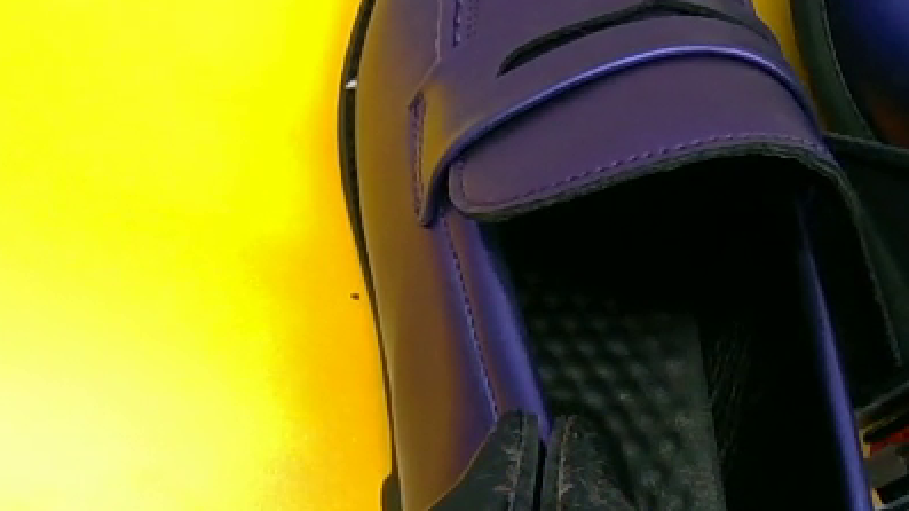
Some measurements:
### To look directly at the yellow board at (x=113, y=370), should a person facing the camera head-on turn left or right?
a) right b) left
a) right

### Sorting detections by x ascending, would the yellow board at (x=113, y=370) come after or before an object sitting exactly at the image centre?
a) before b) after
a) before

### If I poke the loafer at (x=591, y=175) on its right side, will it slide toward the centre of the photo?
a) yes b) no
a) yes

